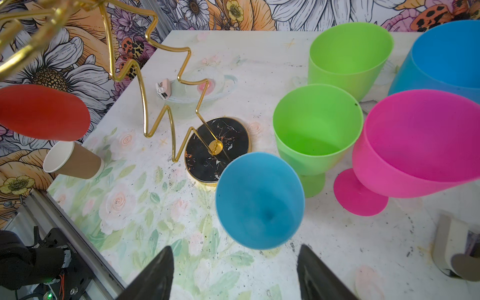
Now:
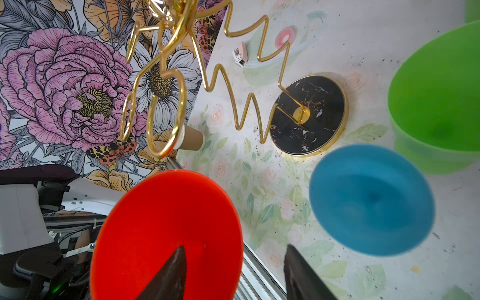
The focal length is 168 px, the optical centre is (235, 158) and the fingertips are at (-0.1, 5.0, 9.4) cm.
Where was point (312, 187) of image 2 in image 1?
[219, 193]
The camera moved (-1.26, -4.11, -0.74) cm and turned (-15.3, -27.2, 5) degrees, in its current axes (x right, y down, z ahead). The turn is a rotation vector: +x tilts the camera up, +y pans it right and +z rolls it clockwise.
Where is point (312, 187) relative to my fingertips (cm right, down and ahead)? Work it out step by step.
In image 1: (219, 193)
Lens distortion: small
Without the rotation = (219, 193) rotated by (15.3, 27.2, -5) degrees = (303, 145)
Parallax in y = 145 - 187 = -42 px
Pixels from centre = 145 - 158 = -13 px
Depth = (focal length * move down - pixels from centre * move ahead) / parallax = (168 * (-4.11) - (-13) * (-0.74)) / (-42) = (-690.48 - 9.62) / (-42) = -700.1 / (-42) = 16.7 cm
Right of the camera ≈ 7.7 cm
Down from the camera ≈ 2.7 cm
Offset = (right, down, depth) - fingertips = (7.7, 2.7, 16.7) - (-0.1, 5.0, 9.4) = (7.8, -2.3, 7.3) cm
Would closing now pinch that exact spot? no
